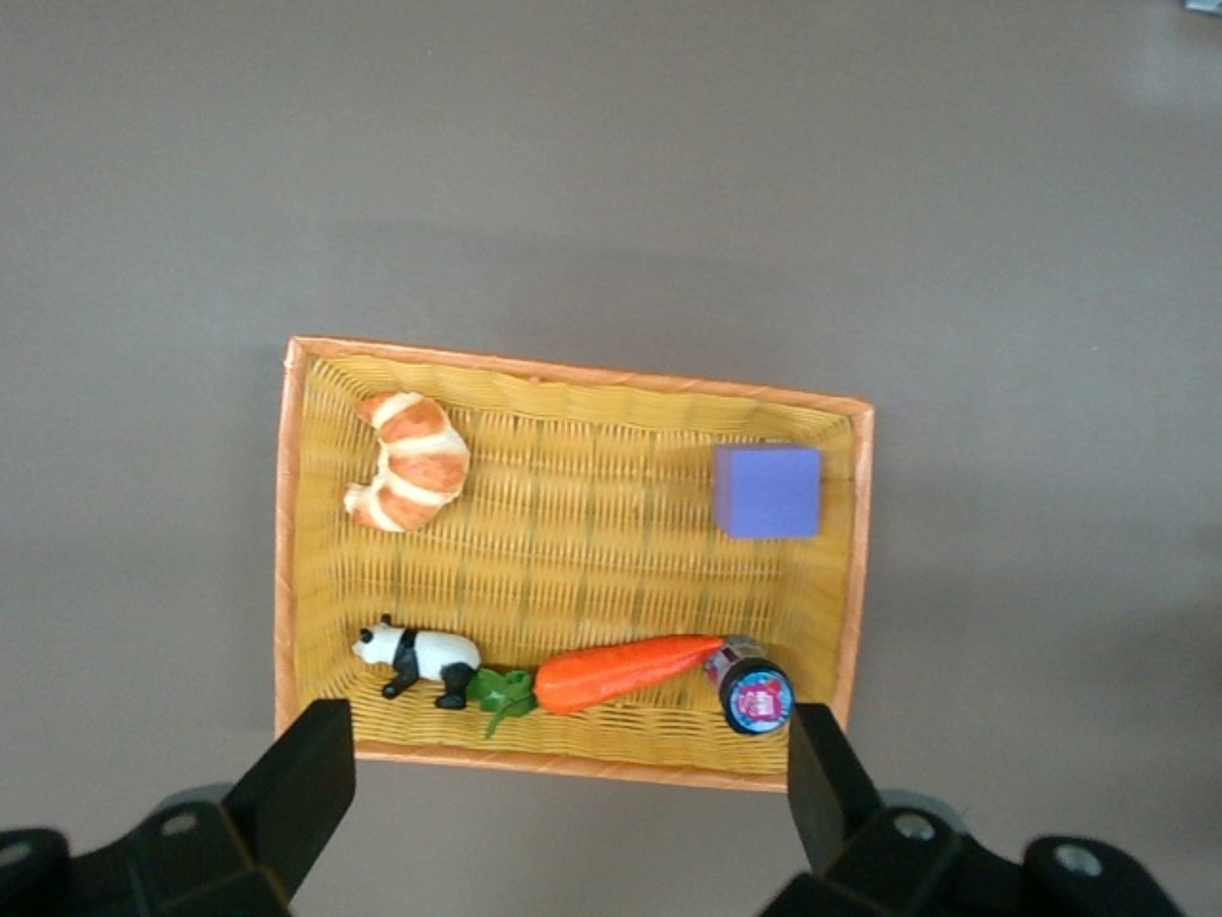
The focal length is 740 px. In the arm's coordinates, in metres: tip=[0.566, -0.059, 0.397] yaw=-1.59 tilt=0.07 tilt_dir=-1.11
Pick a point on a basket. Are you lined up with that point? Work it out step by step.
Basket: at (579, 539)
Spot straight below the gripper: (572, 520)
Error right in the picture: about 0.005 m
Error up in the picture: about -0.015 m
Picture right, in the arm's axes = (cos(yaw), sin(yaw)) = (cos(-1.59), sin(-1.59)) = (-0.019, -1.000)
Picture up, in the arm's axes = (-sin(yaw), cos(yaw)) = (1.000, -0.019)
Move = error right * picture right + error up * picture up = 0.005 * (-0.019, -1.000) + (-0.015) * (1.000, -0.019) = (-0.015, -0.005) m
Target = tip + move = (0.566, -0.059) + (-0.015, -0.005) = (0.551, -0.064) m
Distance to move = sqrt((-0.015)^2 + (-0.005)^2) = 0.016 m
Lined up (within 0.02 m)? 0.016 < 0.02, so yes
